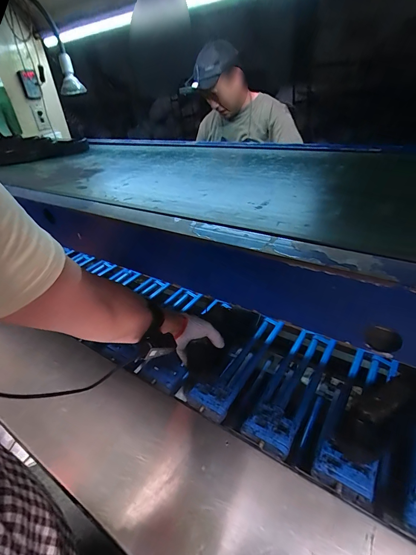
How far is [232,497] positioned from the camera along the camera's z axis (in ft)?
1.546

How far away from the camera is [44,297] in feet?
1.112

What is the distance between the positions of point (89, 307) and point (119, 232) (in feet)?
0.348

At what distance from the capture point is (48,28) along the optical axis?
116.2 cm

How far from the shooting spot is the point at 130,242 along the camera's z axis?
40.0cm

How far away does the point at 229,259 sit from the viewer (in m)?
0.314

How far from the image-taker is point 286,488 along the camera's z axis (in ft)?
1.551

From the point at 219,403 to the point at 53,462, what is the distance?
0.328m

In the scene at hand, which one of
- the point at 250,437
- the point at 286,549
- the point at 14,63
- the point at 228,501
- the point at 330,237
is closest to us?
the point at 330,237

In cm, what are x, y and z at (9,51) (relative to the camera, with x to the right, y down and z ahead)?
(-78.6, -89.4, 119.1)

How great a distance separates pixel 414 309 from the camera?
23.3 cm

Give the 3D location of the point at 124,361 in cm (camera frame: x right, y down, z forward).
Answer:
(-21.6, 21.7, 77.7)

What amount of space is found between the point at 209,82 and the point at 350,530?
4.278ft

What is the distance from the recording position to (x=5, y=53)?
3.931 ft

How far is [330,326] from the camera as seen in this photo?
0.283 metres

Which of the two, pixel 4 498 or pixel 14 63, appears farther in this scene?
pixel 14 63

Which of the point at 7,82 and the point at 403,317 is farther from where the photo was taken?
the point at 7,82

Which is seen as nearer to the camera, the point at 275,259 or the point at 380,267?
the point at 380,267

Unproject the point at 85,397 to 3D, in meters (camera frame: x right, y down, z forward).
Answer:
(-0.269, 0.265, 0.662)

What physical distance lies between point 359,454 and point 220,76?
1.173 m

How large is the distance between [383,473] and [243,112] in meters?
1.267

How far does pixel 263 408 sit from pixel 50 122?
1.444 m

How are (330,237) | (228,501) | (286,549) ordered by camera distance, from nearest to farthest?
1. (330,237)
2. (286,549)
3. (228,501)
